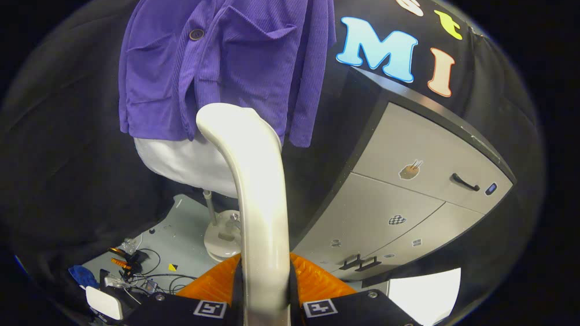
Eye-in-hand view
Query: How far away does pixel [272, 39] sit from the point where this was shot? Tell me briefly.
Result: I'd say 18.2 cm.
Query: Estimate how far from the lens pixel [291, 58] is. Tell me briefly.
Result: The camera is 22.0 cm from pixel [291, 58].
Query: How far is it from pixel [306, 88] over to pixel [348, 67]? Tell me briefly.
Result: About 59.0 cm apart.
Query: the depth at pixel [348, 67]? Tell me briefly.
Result: Pixel [348, 67] sits about 68.2 cm away.
Query: What's the camera depth reading for pixel [192, 220]? Tell me briefly.
Result: It's roughly 98.1 cm from the lens.
Query: Determine whether pixel [246, 260] or pixel [306, 88] is closer to the camera. Tell me briefly.
Result: It's pixel [246, 260].
